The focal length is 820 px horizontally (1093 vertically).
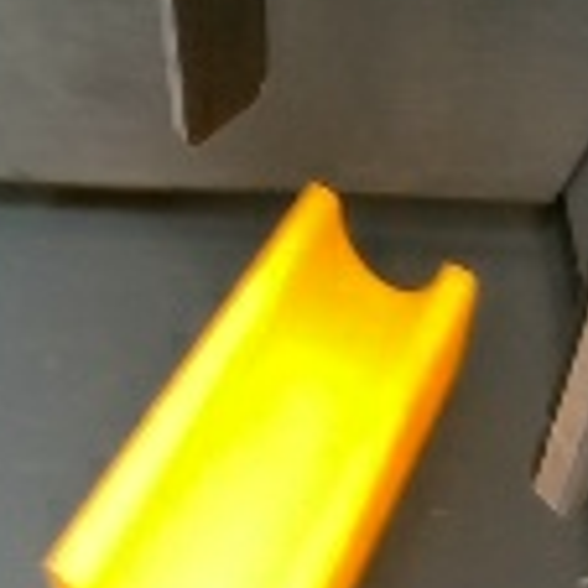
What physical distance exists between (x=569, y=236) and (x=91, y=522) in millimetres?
152

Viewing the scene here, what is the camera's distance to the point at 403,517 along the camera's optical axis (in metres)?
0.195

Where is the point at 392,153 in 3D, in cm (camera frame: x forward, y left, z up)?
(24.0, -2.9, 3.0)

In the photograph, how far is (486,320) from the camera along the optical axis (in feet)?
0.754

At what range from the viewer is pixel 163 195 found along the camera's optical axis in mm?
251

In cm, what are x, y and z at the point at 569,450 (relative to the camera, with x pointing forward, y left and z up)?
(12.1, -4.2, -1.8)

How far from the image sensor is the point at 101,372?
216 millimetres

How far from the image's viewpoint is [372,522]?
17.9 centimetres

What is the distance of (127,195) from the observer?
0.250 m

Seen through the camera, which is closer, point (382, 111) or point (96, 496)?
point (96, 496)

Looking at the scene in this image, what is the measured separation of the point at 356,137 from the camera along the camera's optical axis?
239 millimetres

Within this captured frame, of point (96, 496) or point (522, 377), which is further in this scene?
point (522, 377)

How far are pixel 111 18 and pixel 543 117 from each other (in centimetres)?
12.4

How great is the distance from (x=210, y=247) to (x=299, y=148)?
0.109 ft

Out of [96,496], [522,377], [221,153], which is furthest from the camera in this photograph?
[221,153]

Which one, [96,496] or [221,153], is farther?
[221,153]

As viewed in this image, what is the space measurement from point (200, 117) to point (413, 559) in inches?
3.62

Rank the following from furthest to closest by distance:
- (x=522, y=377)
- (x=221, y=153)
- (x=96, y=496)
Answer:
1. (x=221, y=153)
2. (x=522, y=377)
3. (x=96, y=496)

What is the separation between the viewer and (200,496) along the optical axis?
178mm

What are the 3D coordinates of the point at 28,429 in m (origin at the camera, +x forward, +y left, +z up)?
(0.206, 0.067, -0.026)

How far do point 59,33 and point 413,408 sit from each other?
12.9cm

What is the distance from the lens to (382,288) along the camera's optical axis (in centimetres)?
21.5

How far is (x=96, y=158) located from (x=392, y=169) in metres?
0.085
